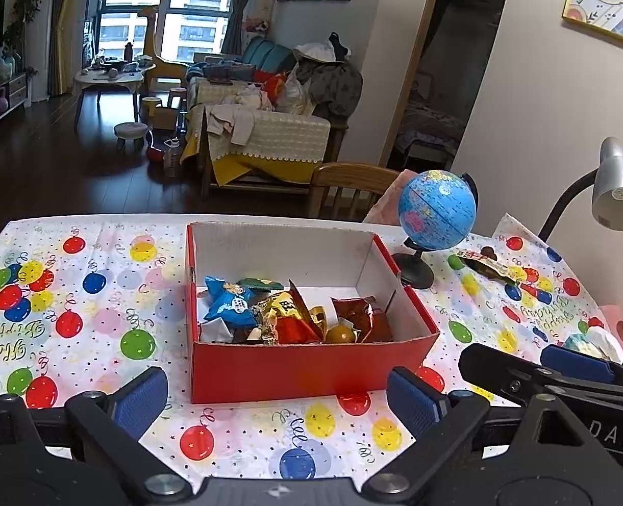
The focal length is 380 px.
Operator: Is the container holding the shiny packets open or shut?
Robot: Open
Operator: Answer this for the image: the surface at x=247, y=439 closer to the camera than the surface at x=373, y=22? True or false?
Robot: True
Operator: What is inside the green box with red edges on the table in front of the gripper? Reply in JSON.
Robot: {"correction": "the box is red on the outside, not green", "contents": "wrapped packets and other small items"}
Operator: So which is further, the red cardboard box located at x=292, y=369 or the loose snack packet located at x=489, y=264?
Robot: loose snack packet
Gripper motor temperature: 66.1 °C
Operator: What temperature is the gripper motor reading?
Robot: The gripper motor is reading 66.1 °C.
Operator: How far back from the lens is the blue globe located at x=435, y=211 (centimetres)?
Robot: 58.0
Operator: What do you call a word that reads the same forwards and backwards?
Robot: A palindrome
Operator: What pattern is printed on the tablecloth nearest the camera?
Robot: Colourful balloons
